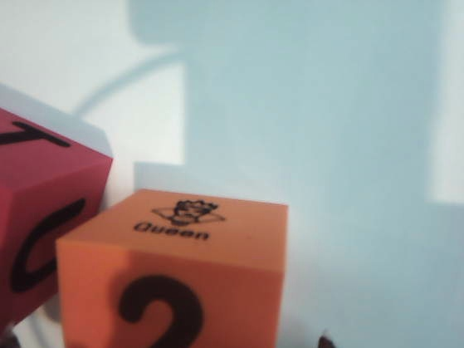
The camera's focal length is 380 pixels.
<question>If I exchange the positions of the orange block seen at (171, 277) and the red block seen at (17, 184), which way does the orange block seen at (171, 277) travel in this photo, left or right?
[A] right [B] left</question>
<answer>B</answer>
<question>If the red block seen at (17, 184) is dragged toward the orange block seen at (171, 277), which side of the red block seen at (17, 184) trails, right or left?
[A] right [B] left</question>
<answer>B</answer>
